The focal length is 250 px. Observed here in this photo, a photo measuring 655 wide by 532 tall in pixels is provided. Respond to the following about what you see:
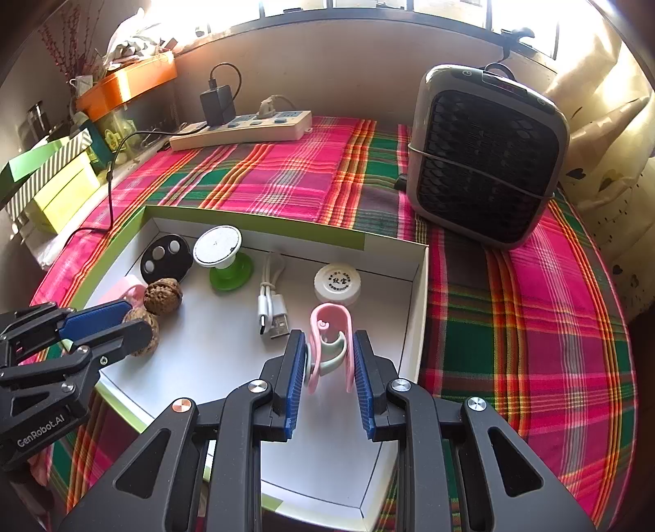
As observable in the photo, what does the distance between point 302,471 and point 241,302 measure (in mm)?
111

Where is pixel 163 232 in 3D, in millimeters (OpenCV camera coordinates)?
(-159, -42, 209)

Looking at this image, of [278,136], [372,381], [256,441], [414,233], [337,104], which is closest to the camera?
[256,441]

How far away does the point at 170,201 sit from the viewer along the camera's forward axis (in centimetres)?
24.7

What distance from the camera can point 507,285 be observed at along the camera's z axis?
0.158 meters

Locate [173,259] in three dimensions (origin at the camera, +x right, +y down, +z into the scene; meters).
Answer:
(-0.114, -0.012, 0.164)

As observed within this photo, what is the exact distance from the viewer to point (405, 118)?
373 millimetres

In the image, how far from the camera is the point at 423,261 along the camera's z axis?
0.439ft

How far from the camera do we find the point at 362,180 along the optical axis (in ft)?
0.800

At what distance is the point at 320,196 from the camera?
22.8cm

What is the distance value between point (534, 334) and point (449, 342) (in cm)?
7.5

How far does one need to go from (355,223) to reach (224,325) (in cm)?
12.7

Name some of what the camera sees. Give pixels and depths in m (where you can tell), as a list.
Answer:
- pink clip (332, 327): 0.130 m
- grey fan heater (487, 160): 0.130 m
- white power strip (242, 129): 0.315 m
- white round cap (338, 282): 0.142 m
- white USB cable (272, 307)
- orange tray (127, 84)

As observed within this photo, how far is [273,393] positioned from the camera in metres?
0.077

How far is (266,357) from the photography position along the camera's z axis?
13.7 centimetres

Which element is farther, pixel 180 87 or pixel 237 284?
pixel 180 87

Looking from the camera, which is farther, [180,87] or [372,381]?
[180,87]

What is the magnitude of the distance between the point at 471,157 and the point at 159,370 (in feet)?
0.820
